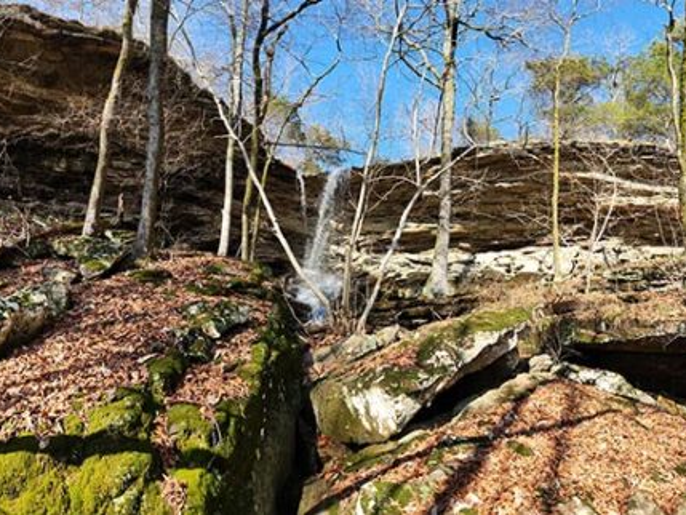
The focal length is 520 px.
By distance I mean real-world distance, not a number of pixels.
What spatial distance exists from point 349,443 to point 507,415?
1.94 metres

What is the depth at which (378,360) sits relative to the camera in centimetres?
652

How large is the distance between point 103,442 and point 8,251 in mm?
5014

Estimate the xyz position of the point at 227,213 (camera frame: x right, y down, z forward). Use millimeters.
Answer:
(-2683, -1038, 12460)

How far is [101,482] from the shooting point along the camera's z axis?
11.9 feet

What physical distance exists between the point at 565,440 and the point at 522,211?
11.9 metres

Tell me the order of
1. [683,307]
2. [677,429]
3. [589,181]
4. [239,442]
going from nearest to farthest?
[239,442]
[677,429]
[683,307]
[589,181]

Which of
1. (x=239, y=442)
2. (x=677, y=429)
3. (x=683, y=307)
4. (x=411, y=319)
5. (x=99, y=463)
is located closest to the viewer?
(x=99, y=463)

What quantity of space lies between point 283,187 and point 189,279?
10.5 m

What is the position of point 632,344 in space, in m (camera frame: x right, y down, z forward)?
(5.31, 1.60, 9.11)

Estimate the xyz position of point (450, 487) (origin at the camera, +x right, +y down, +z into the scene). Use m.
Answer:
(1.03, 2.18, 4.85)

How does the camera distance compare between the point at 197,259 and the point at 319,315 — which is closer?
the point at 197,259

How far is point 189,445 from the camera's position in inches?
163

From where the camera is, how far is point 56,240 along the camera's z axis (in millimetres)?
8607

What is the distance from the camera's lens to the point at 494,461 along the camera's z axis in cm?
519

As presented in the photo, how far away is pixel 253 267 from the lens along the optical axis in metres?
10.1

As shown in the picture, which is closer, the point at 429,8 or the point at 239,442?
the point at 239,442

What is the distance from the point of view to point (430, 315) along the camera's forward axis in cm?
1276

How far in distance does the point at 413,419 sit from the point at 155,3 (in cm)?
897

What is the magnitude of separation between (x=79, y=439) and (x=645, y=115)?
21843mm

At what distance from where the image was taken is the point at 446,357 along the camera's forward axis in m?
6.38

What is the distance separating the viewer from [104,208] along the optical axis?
17.6m

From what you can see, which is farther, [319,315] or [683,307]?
[319,315]
